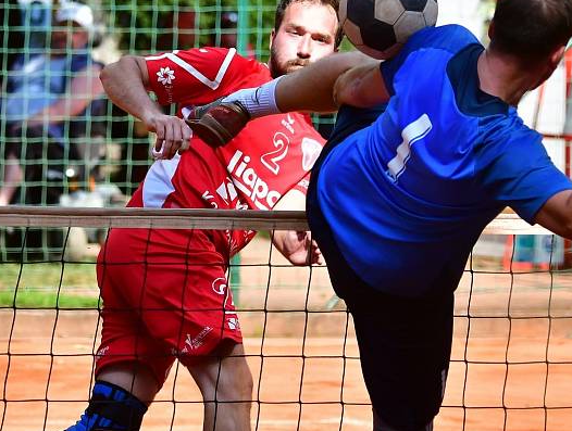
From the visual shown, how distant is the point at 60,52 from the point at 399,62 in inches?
646

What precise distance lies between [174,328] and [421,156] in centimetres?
232

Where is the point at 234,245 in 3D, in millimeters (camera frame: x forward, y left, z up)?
(9703, 188, -111)

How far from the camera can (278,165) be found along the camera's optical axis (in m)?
9.60

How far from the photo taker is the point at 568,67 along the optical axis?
26890 mm

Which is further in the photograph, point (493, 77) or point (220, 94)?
point (220, 94)

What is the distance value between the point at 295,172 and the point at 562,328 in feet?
44.0

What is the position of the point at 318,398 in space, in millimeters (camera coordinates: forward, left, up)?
(17094, -205, -1177)

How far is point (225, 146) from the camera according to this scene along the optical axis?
30.3ft

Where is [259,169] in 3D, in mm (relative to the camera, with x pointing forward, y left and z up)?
(9547, 95, 163)

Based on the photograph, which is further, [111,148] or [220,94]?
[111,148]

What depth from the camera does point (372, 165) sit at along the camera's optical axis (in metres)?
7.36

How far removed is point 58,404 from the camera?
1630cm

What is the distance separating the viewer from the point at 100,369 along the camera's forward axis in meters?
9.39

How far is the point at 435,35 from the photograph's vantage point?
7523 millimetres

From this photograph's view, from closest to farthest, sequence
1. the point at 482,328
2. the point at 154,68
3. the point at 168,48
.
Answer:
1. the point at 154,68
2. the point at 482,328
3. the point at 168,48

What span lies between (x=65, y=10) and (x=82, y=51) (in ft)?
4.31

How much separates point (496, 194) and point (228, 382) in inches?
95.0

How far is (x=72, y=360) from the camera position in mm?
20141

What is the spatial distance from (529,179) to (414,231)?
72cm

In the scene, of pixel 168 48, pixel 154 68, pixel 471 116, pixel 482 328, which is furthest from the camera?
pixel 168 48

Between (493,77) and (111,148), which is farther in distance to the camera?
(111,148)

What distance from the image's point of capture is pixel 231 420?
8.92m
